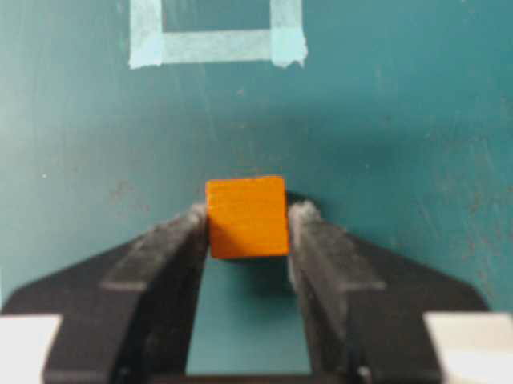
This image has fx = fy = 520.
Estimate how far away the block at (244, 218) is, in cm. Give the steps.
Physical span ≈ 2.3 cm
Edges: (209, 221), (286, 215)
Apparent span = √((286 - 209)² + (221 - 215)²) = 77 px
Distance from the camera = focal length · physical span / apparent span = 520 · 2.3 / 77 = 15.5 cm
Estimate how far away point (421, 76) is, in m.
0.191
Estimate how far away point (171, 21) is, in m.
0.193
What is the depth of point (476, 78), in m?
0.191
